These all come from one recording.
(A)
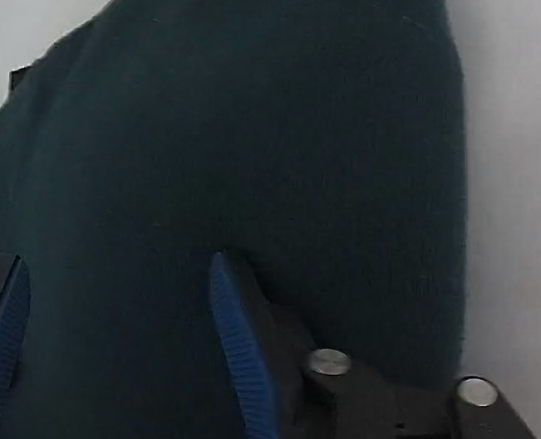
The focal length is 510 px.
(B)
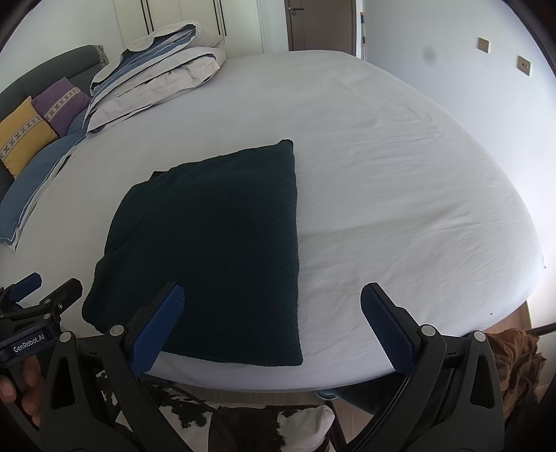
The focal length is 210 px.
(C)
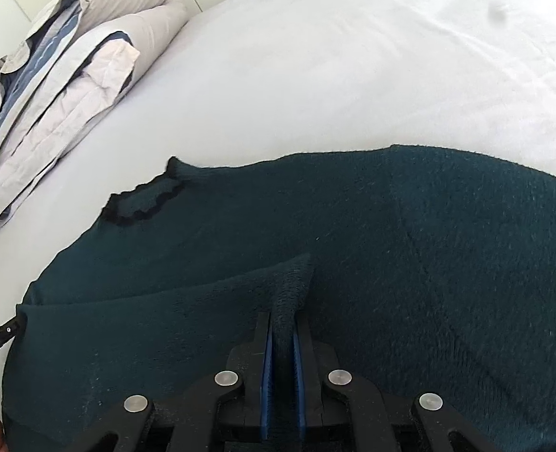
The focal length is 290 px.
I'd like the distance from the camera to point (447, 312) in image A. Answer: roughly 12.5 centimeters
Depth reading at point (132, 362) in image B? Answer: roughly 5.6 centimeters
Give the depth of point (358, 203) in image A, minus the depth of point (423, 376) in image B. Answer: 9.2 centimeters
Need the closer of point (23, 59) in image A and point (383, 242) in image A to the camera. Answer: point (383, 242) in image A
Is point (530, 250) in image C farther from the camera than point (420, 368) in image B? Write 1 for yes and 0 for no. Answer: 1
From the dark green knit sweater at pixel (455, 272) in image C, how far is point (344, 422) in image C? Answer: roughly 8.0 centimeters
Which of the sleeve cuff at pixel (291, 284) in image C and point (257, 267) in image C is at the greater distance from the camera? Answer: point (257, 267) in image C
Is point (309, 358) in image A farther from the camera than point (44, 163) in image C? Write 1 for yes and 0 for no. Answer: 0
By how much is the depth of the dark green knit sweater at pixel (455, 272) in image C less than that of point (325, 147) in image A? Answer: 3.7 centimeters
